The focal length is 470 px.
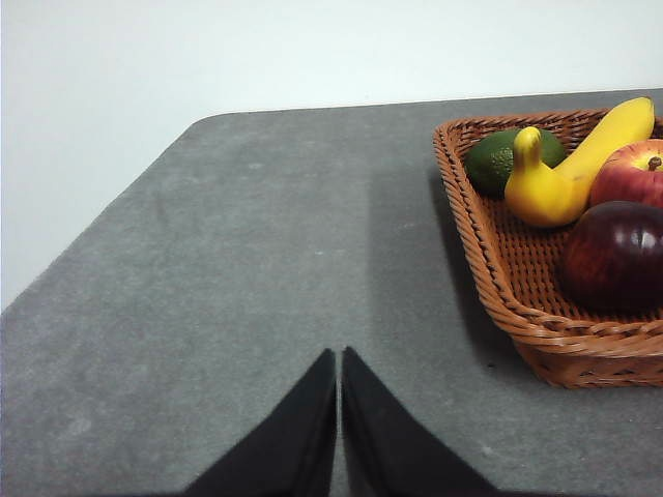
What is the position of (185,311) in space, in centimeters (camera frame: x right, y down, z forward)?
(-10.7, 4.3, 33.0)

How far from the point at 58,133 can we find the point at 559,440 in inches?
31.92

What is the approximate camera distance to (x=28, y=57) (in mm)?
695

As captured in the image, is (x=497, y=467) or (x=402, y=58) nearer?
(x=497, y=467)

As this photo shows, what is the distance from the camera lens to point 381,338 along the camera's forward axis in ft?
0.964

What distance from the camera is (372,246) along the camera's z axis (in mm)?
381

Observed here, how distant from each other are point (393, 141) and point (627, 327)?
41.9cm

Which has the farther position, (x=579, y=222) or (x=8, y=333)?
(x=8, y=333)

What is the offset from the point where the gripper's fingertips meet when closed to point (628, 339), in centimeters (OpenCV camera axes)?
(12.0, 0.8, 7.5)

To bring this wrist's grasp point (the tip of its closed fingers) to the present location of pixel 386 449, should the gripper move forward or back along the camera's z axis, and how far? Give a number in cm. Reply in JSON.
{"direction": "back", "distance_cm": 4.7}

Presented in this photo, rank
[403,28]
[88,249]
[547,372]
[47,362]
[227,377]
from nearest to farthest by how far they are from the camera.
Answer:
1. [547,372]
2. [227,377]
3. [47,362]
4. [88,249]
5. [403,28]

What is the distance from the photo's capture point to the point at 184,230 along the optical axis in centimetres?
42.7

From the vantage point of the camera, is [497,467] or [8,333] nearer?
[497,467]

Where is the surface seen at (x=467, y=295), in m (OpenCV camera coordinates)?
(0.087, 0.032, 0.321)

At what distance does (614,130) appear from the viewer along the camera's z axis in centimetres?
36.7

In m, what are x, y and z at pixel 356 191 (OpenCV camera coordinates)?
(0.017, -0.058, 0.469)

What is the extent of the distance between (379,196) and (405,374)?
0.736 ft

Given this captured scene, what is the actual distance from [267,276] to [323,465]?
264mm

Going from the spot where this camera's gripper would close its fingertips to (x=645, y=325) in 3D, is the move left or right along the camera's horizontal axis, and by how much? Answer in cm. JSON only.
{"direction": "right", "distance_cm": 12.8}

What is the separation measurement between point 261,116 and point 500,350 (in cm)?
55.9

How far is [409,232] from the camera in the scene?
1.294 ft

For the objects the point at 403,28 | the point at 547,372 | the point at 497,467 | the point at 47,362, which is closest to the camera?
the point at 497,467

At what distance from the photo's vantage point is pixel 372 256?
371mm

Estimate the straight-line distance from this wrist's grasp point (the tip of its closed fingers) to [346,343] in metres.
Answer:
0.171

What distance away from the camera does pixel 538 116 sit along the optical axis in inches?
16.79

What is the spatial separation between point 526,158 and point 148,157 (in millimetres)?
643

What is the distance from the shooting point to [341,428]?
24.1cm
